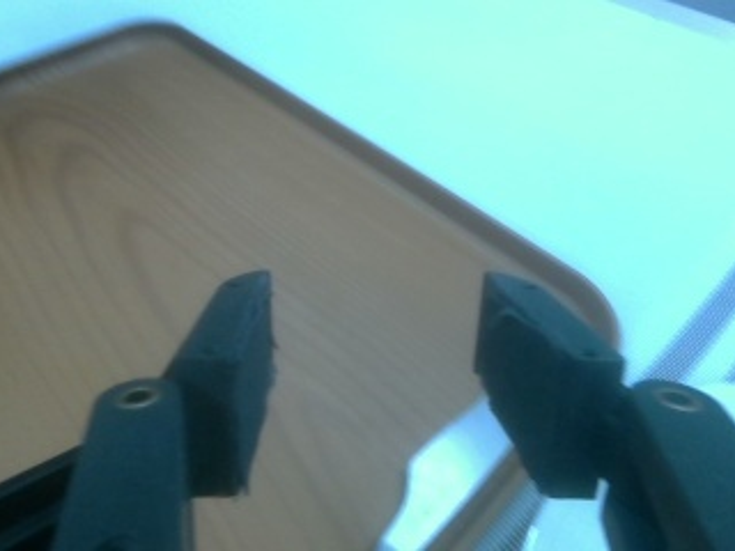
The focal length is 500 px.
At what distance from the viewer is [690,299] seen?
239mm

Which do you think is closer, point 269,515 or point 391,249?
point 269,515

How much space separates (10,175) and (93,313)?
115 millimetres

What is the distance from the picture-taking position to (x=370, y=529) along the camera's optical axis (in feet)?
0.543

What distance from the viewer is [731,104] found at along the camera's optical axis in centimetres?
34.6

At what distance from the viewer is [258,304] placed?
0.088m

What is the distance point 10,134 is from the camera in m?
0.278

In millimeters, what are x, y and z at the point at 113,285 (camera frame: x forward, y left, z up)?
(217, 115, -5)

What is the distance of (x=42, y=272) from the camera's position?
21.9 cm

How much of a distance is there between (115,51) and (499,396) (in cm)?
36.8

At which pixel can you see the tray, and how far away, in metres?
(72, 230), 0.235 metres

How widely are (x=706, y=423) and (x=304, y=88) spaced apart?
0.315m

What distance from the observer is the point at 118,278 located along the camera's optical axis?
22.0cm

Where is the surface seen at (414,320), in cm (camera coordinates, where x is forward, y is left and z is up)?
(21.8, -2.0, -1.9)

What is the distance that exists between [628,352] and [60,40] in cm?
41.7

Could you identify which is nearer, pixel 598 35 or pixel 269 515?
pixel 269 515

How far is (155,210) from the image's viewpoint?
24.8 centimetres

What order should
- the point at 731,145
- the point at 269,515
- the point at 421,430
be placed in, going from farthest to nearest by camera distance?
1. the point at 731,145
2. the point at 421,430
3. the point at 269,515
